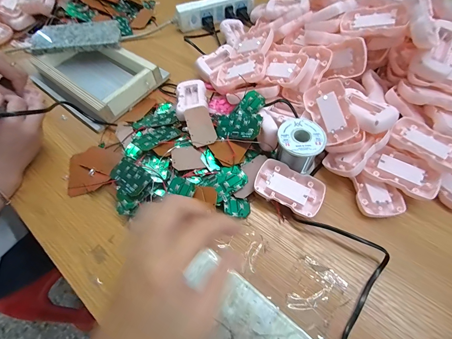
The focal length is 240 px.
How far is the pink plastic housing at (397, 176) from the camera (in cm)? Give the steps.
Endpoints: (370, 157), (439, 189)
Physical span ≈ 10.2 cm
Apparent span = √((439 - 370)² + (189 - 157)²) = 76 px
Distance from the camera = focal length × physical span / apparent span = 240 × 10.2 / 76 = 32.2 cm
